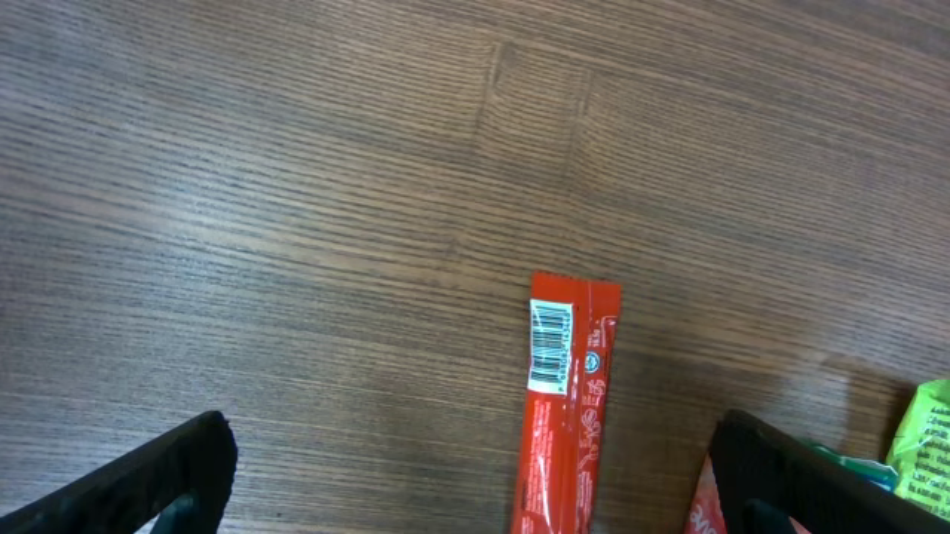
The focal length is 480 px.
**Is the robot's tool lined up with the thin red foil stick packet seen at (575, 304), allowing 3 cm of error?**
no

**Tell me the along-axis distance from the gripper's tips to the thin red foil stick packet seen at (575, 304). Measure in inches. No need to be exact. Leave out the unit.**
3

